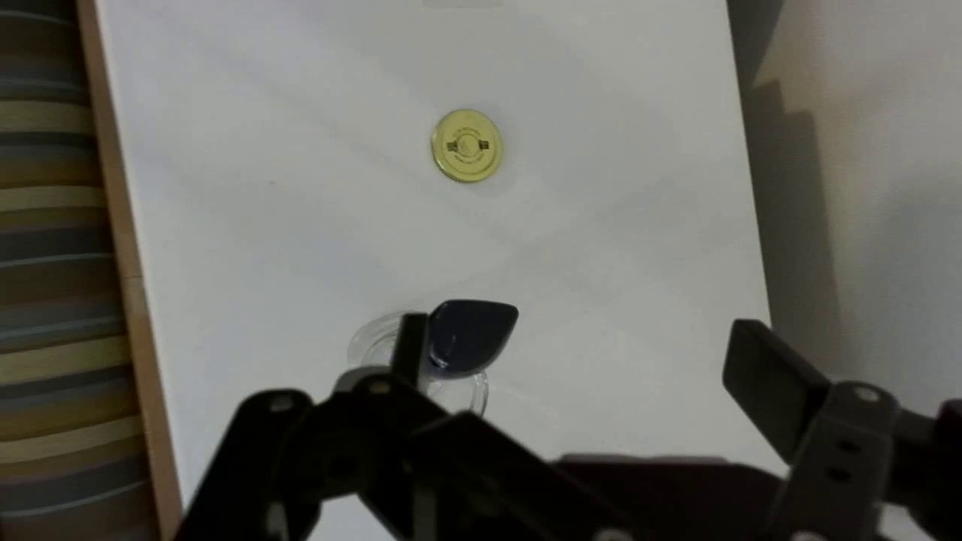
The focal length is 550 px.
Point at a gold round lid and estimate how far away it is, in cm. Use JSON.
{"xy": [466, 140], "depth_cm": 50.8}
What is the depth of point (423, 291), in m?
0.50
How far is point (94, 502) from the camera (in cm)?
46.0
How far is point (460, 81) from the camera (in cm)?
51.5
